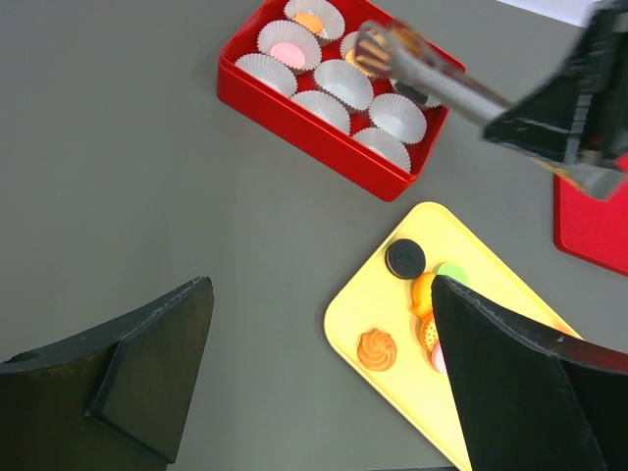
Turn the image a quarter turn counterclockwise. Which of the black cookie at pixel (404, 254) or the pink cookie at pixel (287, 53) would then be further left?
The pink cookie
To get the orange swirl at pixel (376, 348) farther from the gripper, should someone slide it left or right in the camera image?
Right
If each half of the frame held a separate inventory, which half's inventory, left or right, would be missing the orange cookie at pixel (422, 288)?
Left
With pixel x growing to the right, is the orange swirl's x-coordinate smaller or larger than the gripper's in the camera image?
Larger
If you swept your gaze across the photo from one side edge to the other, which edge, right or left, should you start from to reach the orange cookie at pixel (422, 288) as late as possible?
Left
